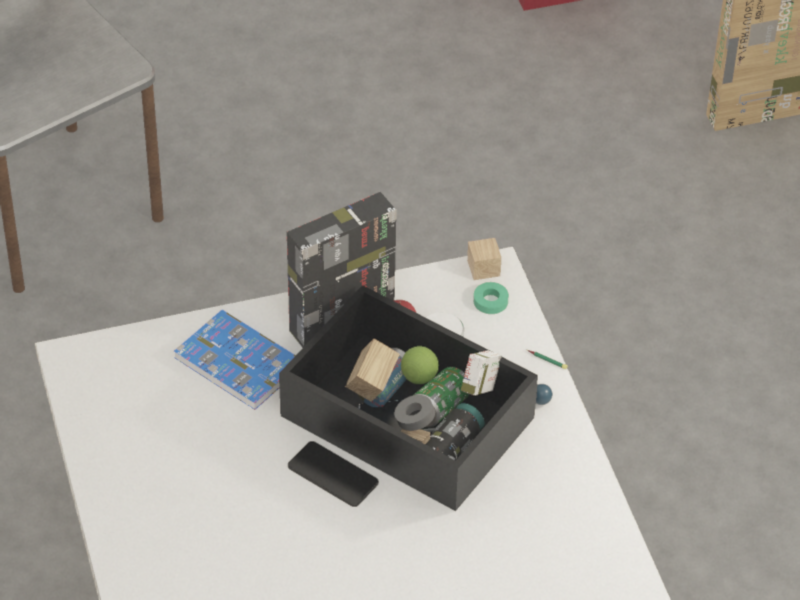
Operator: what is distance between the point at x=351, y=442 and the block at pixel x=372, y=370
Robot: About 0.13 m
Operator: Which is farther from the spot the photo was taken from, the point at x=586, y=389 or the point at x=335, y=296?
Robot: The point at x=586, y=389
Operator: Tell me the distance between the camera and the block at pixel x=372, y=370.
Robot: About 4.34 m
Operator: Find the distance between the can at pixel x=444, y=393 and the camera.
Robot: About 4.36 m
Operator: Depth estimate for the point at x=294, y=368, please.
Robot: About 4.36 m
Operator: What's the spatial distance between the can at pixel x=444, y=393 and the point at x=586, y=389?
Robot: About 1.12 m
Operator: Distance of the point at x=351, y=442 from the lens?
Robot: About 4.35 m
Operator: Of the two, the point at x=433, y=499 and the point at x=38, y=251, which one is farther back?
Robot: The point at x=38, y=251
